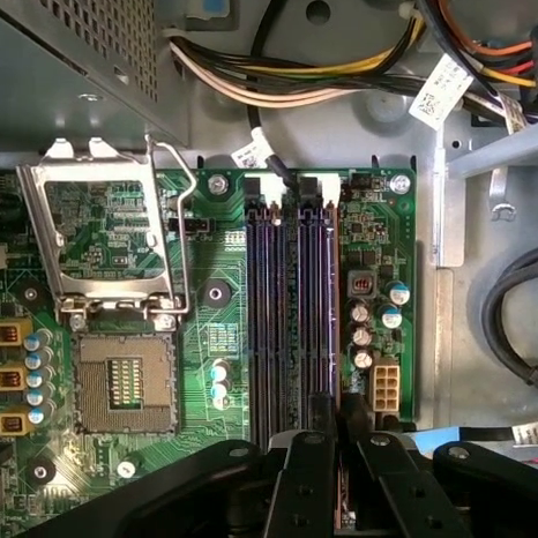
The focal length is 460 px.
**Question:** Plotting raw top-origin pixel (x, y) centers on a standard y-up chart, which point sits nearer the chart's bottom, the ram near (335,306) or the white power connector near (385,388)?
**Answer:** the ram

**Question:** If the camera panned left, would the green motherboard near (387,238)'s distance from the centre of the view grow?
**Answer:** yes

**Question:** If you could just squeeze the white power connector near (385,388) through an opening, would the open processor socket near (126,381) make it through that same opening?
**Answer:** no

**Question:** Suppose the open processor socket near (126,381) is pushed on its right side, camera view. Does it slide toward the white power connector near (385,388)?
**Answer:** no

